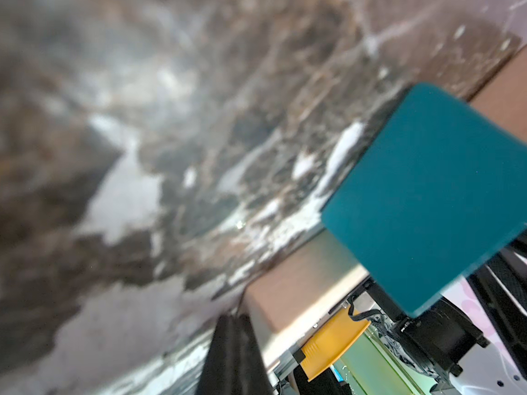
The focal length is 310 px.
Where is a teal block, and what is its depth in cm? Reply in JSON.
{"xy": [452, 215], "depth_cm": 6.3}
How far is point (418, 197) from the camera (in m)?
0.07
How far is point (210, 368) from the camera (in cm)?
7.2
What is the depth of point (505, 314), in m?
0.15
